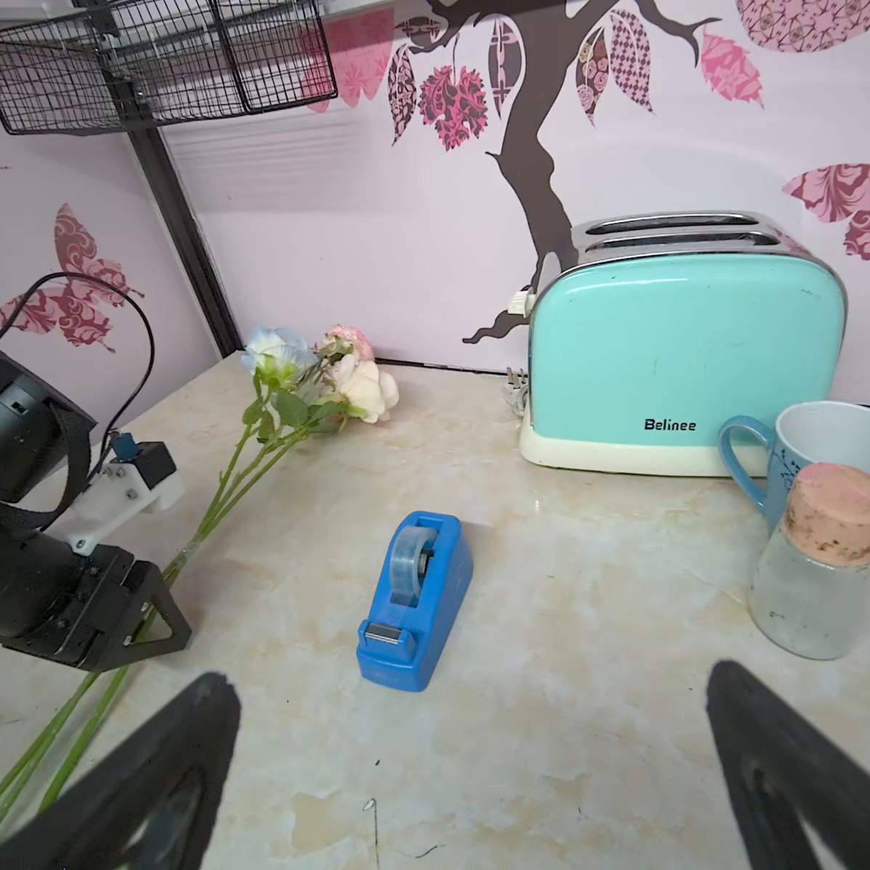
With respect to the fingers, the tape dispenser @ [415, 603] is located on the left.
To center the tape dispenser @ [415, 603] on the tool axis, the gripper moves 44 mm left and 188 mm down.
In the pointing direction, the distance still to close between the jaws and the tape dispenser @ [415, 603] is 203 mm.
